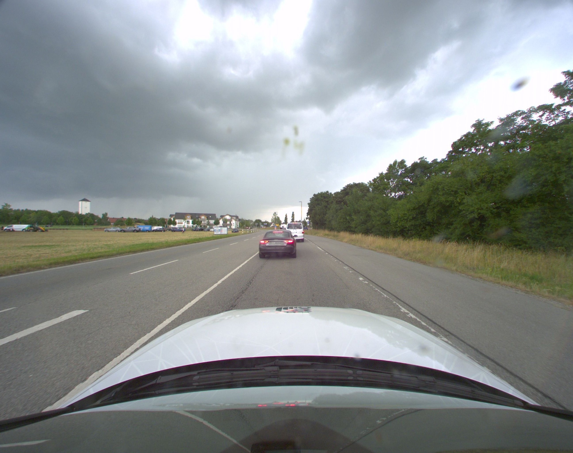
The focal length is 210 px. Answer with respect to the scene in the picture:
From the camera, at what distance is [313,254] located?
37.9 feet

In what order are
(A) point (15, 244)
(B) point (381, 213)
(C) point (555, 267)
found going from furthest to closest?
(A) point (15, 244) → (B) point (381, 213) → (C) point (555, 267)

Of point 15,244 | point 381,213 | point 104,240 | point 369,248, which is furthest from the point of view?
point 104,240

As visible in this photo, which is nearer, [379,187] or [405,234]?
[405,234]

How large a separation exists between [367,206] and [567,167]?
20404mm

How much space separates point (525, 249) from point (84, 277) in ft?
65.2

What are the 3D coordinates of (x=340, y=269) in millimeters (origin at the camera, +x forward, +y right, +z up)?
(7549, 1761, -1531)

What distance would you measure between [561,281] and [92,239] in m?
52.0

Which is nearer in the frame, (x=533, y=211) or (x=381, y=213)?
(x=533, y=211)

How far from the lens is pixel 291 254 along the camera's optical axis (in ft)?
33.4

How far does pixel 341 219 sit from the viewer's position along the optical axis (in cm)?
3547

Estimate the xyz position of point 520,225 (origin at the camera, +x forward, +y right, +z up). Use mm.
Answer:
(11231, 12026, -39)

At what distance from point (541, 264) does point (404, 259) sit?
15.6 feet

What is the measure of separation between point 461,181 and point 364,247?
8.21 meters

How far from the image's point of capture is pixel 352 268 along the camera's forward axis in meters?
7.80

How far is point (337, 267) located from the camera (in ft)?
25.8

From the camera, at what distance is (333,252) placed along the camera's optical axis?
1248cm

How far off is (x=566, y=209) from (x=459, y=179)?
5.72 m

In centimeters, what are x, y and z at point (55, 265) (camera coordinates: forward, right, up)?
(901, -988, -166)

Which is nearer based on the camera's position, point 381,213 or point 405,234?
point 405,234

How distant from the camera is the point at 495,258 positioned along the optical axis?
8.43 meters

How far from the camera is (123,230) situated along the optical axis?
217 feet

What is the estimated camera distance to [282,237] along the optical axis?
32.6 feet
